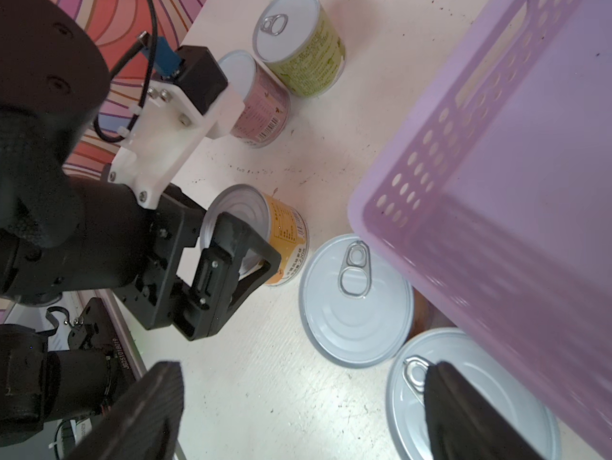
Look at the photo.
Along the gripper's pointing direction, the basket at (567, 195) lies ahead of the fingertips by 12.9 cm.
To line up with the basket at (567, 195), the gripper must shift right.
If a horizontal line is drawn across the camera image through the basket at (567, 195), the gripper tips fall below it.
